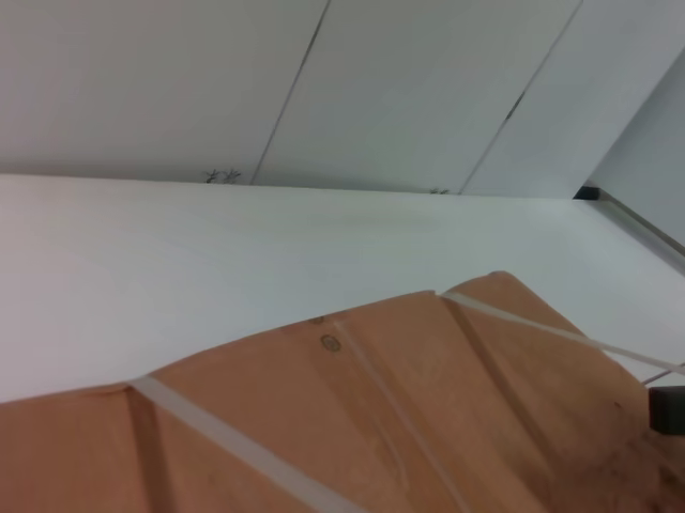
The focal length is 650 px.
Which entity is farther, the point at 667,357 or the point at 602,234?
the point at 602,234

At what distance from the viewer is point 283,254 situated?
67.0cm

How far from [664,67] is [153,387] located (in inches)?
42.56

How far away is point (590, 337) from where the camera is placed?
804 millimetres

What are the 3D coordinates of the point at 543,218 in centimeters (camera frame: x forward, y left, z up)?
(111.5, -35.4, 7.0)

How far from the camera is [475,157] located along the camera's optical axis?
1.00 metres

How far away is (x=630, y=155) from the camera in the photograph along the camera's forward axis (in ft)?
4.14

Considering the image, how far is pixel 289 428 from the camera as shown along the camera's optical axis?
44.2 centimetres

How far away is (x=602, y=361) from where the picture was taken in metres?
0.70

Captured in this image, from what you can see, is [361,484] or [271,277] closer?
[361,484]

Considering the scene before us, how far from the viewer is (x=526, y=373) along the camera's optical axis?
61.8cm

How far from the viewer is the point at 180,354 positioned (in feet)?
1.62

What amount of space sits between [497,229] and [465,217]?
0.05m

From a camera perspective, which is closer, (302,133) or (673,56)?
(302,133)

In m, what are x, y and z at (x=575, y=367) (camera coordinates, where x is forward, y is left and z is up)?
(0.665, -0.243, -0.109)

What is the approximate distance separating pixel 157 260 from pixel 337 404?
21.5 centimetres

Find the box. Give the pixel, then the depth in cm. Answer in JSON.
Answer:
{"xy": [262, 395], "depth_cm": 45.7}

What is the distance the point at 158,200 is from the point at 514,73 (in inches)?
20.96
